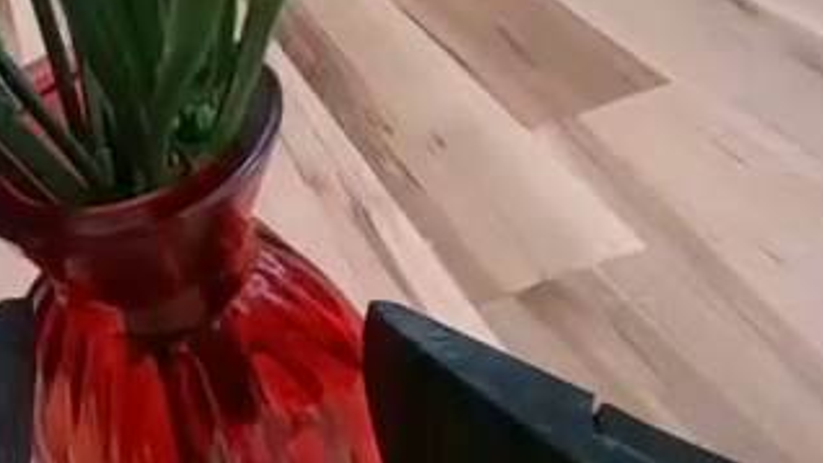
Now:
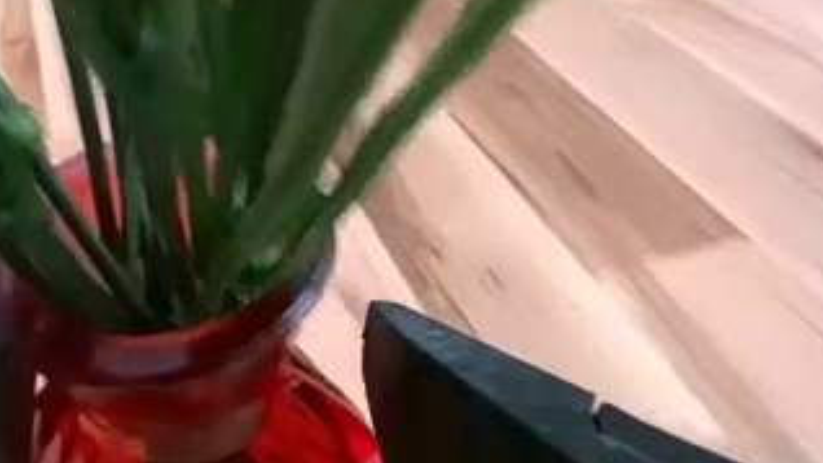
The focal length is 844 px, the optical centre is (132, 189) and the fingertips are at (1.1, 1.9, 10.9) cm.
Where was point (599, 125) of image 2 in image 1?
[534, 0]
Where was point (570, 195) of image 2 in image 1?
[508, 64]
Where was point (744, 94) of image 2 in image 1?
out of view
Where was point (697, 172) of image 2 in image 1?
[625, 31]
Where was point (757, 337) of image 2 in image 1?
[679, 167]
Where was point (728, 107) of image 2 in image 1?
out of view
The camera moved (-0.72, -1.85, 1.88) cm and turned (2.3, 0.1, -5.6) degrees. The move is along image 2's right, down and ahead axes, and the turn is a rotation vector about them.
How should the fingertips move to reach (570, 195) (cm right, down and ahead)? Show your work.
Same point in image 1: (508, 64)
Lens distortion: small
With the camera's turn undone = (508, 64) rotated by (-2.3, -0.1, 5.6) degrees = (513, 135)
Disparity in y = 135 − 195 = -60 px
Pixels from centre = 135 − 189 = -54 px
Depth = (focal length × move down − pixels from centre × move ahead) / disparity = (844 × (-1.85) − (-54) × 1.88) / (-60) = (-1561.4 − (-101.52)) / (-60) = -1459.88 / (-60) = 24.3 cm
Right of the camera = (x − centre x) × depth / focal length = (570 − 132) × 24.3 / 844 = 12.6 cm
Down from the camera = (y − centre y) × depth / focal length = (195 − 189) × 24.3 / 844 = 0.2 cm
Offset = (right, down, depth) − fingertips = (12.6, 0.2, 24.3) − (1.1, 1.9, 10.9) = (11.5, -1.7, 13.4) cm
Between the fingers? no
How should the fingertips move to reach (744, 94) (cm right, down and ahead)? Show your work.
Same point in image 1: out of view, so can't triangulate
Estimated depth ≈ 26.2 cm
Right of the camera ≈ 19.2 cm
Down from the camera ≈ -3.0 cm
Offset = (right, down, depth) − fingertips = (19.2, -3.0, 26.2) − (1.1, 1.9, 10.9) = (18.1, -4.9, 15.3) cm
Between the fingers? no
